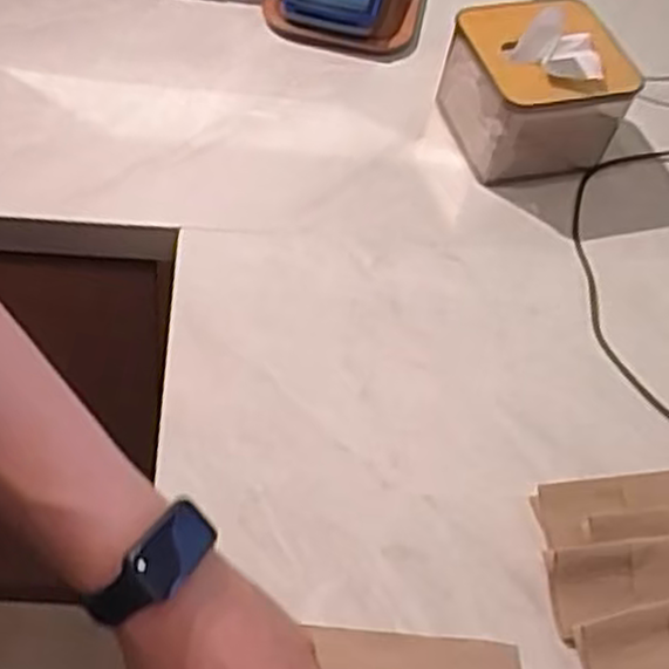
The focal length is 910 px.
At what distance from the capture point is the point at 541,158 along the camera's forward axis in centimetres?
72.5

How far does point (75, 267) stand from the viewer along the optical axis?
0.671 metres

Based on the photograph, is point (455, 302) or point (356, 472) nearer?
point (356, 472)

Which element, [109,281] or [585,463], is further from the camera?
[109,281]

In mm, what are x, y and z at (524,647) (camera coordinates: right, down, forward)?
(102, 170, 517)

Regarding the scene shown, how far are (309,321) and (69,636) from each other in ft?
3.217

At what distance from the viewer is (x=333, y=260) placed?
649 mm

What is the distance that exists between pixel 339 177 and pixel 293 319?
0.139 meters

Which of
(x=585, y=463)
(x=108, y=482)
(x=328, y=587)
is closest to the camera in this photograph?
(x=108, y=482)

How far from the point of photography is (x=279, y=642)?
1.342 feet

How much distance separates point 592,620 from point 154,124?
0.467 m

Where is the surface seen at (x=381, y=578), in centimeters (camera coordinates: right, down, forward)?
(2.5, 13.8, 53.1)

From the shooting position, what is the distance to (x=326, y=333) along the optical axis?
0.613m

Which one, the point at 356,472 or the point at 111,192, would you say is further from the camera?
the point at 111,192

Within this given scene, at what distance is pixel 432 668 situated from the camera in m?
0.505

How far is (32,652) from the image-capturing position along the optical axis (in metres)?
1.377

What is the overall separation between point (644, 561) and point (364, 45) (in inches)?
18.82

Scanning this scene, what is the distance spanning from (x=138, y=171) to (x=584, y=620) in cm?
42.4

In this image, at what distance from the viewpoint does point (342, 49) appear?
787 millimetres

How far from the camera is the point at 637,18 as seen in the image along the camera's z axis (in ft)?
2.815

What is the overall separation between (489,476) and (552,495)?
0.038 meters

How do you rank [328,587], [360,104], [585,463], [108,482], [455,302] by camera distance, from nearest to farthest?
[108,482]
[328,587]
[585,463]
[455,302]
[360,104]

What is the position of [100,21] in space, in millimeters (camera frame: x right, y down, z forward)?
(-205, -273, 759)
